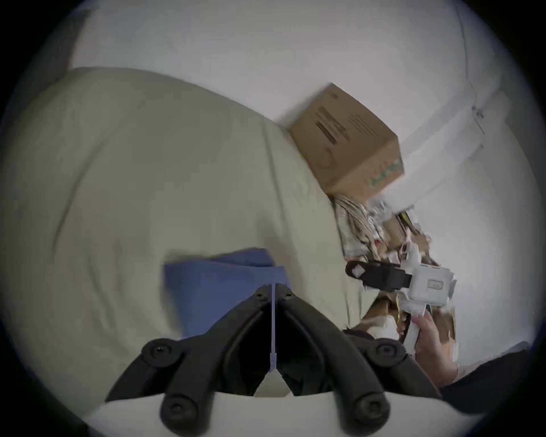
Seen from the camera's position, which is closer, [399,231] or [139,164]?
[139,164]

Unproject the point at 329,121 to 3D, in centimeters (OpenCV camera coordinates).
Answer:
(33.4, -58.6, 81.7)

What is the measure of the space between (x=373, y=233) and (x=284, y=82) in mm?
1009

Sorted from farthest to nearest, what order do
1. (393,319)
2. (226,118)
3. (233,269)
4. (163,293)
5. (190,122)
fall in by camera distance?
1. (393,319)
2. (226,118)
3. (190,122)
4. (233,269)
5. (163,293)

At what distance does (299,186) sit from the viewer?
64.2cm

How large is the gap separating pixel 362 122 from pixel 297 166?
43.8 centimetres

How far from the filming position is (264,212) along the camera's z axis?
1.354 ft

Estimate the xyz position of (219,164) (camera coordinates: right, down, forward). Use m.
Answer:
(-0.140, -0.145, 0.396)

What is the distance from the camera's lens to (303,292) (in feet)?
1.15

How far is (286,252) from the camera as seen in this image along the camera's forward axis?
0.39m

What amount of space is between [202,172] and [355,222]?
696mm

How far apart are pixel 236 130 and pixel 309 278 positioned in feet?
1.92

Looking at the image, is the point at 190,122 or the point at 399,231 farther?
the point at 399,231

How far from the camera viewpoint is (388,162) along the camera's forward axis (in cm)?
72.0

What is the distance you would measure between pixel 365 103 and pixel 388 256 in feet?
4.38

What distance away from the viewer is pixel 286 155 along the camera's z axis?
74.4 centimetres

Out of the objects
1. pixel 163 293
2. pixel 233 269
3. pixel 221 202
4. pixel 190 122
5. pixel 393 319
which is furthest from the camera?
pixel 393 319

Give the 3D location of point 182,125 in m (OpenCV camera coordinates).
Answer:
(-0.268, -0.277, 0.377)

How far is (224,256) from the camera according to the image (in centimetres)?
27.5

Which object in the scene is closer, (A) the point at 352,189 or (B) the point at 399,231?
(A) the point at 352,189

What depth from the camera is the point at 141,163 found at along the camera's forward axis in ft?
0.79

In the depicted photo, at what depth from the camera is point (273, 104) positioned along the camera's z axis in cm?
86.7

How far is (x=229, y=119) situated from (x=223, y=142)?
21.9cm
